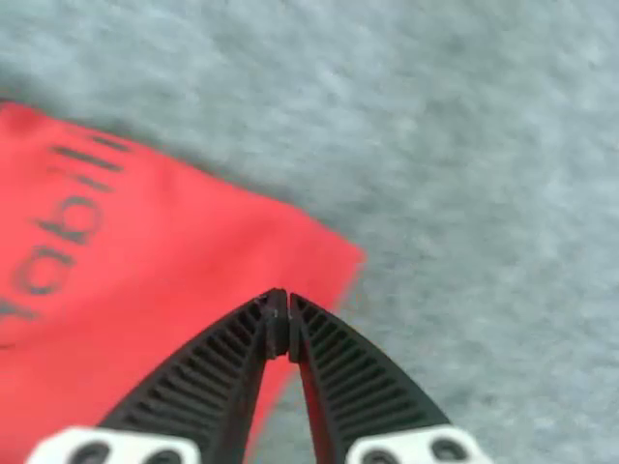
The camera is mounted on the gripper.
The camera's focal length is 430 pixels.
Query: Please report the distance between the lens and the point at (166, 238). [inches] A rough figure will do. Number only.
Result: 5
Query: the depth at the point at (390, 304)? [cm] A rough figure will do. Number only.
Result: 16
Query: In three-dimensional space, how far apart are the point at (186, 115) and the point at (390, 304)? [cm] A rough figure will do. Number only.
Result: 10
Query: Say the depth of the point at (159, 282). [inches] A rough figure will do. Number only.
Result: 5
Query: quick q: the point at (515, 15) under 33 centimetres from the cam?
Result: yes
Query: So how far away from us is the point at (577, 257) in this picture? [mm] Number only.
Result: 181
